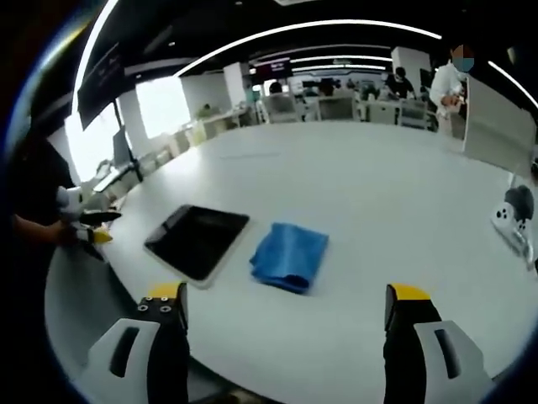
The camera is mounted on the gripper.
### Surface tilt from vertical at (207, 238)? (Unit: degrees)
89 degrees

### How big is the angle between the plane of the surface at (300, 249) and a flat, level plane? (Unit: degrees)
15 degrees

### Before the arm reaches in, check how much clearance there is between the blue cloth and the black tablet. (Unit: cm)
6.0 centimetres

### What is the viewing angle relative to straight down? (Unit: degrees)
56 degrees

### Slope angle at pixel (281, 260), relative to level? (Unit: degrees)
28 degrees

